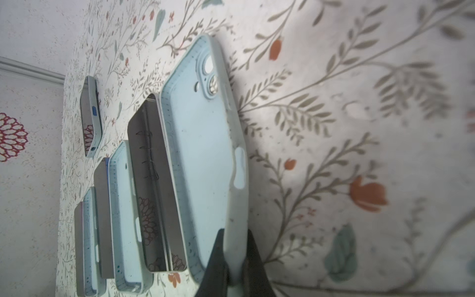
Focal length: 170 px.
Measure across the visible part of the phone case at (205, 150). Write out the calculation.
True size: about 13.5 cm
Endpoints: (187, 50), (227, 265)
Apparent size = sqrt((227 - 187)^2 + (265 - 50)^2) = 219 px
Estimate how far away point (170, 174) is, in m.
0.14
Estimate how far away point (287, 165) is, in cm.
8.6
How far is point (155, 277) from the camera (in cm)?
15.7
